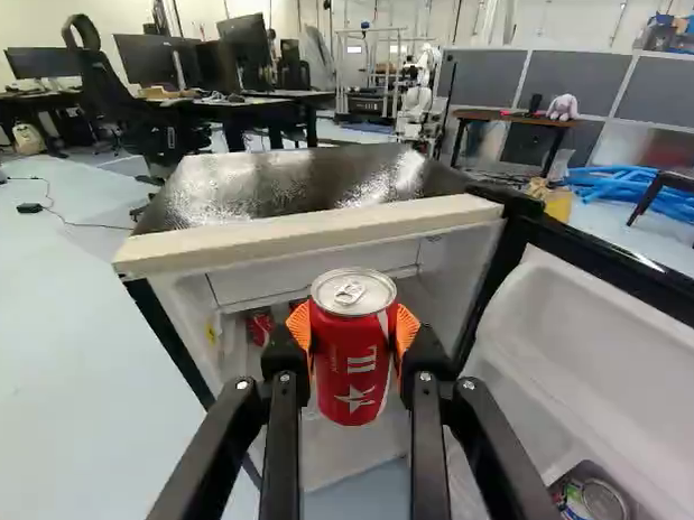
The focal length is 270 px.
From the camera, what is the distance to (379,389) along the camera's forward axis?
0.586ft

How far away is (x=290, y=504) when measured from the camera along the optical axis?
7.8cm

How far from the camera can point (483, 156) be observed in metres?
3.13

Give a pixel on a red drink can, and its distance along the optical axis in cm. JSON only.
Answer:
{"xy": [349, 375], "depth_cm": 16.5}

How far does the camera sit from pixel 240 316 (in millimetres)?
551

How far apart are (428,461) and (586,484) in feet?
1.29

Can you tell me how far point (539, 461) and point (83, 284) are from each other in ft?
6.63

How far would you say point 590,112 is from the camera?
2.60m

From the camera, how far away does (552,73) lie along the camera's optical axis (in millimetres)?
2585

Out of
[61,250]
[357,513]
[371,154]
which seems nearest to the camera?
[371,154]

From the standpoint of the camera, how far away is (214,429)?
0.10 m

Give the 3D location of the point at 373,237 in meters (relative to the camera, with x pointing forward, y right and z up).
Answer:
(0.308, 0.031, 0.026)

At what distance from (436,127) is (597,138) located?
1.61m

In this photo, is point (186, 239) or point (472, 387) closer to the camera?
point (472, 387)

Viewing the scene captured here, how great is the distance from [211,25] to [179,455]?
282.68 inches

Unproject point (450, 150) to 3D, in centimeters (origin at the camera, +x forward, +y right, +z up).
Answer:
(323.6, 124.2, 130.9)

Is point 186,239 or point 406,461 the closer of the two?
point 186,239

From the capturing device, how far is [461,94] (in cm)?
298.6
